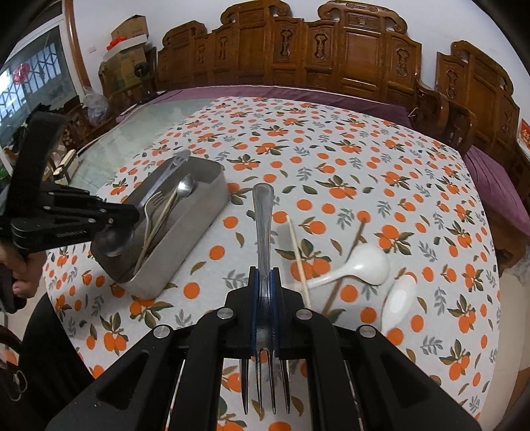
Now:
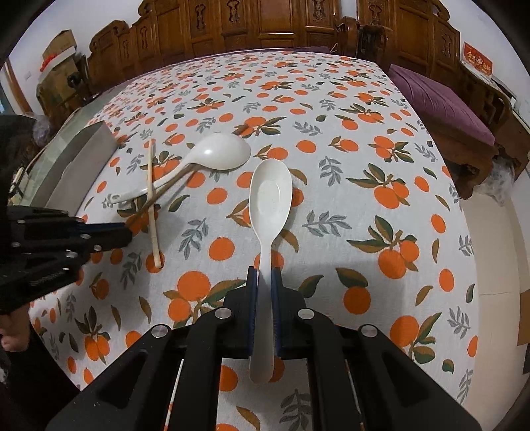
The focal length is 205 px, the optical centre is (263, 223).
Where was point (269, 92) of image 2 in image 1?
[393, 189]
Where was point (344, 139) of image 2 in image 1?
[449, 268]
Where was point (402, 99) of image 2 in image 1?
[482, 212]
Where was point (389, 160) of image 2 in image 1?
[471, 290]
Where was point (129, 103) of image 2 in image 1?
[223, 131]
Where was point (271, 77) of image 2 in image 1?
[388, 164]
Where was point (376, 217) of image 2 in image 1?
[455, 340]
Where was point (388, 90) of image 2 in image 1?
[473, 198]
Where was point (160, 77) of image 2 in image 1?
[256, 107]
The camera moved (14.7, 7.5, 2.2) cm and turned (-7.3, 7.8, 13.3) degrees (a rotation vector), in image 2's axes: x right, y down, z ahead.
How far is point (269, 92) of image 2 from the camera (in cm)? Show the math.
In image 1: (393, 189)
Lens distortion: too large to triangulate
Estimated depth ~ 28.4 cm
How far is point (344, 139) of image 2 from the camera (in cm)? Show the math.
In image 1: (449, 268)
Lens distortion: too large to triangulate
Estimated depth ~ 21.0 cm
